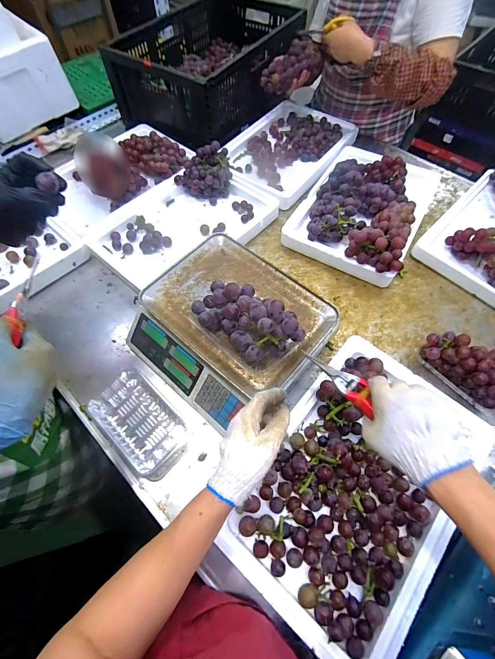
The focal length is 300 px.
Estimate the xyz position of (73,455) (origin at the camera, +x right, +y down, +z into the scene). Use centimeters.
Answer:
(-37.2, 27.0, 63.8)

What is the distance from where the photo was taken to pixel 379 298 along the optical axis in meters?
0.731

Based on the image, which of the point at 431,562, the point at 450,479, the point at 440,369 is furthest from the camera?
the point at 440,369

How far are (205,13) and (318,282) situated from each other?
1278mm

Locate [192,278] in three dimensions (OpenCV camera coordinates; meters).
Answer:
(-0.114, -0.107, 0.618)

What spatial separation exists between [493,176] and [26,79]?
149.9 cm

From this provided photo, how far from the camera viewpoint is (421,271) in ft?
2.545

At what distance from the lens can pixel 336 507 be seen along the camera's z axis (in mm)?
490

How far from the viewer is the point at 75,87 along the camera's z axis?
116.5 centimetres

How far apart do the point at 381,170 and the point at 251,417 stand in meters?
0.833

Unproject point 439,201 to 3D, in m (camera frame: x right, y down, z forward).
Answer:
(0.593, -0.397, 0.918)

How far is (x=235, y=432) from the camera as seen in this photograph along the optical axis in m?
0.357

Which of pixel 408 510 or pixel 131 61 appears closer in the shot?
pixel 408 510

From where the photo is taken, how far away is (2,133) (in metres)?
0.993

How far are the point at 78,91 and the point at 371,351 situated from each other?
1.429 metres

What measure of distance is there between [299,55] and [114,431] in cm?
118.2

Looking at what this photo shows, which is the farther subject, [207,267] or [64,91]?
[64,91]

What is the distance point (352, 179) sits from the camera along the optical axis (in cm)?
79.7

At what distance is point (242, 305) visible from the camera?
503mm

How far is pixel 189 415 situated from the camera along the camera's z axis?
57.8 cm

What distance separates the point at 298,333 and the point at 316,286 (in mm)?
292

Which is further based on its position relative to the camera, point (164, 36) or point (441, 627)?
point (164, 36)

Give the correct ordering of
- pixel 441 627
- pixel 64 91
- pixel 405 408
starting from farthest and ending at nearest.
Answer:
pixel 64 91 → pixel 441 627 → pixel 405 408
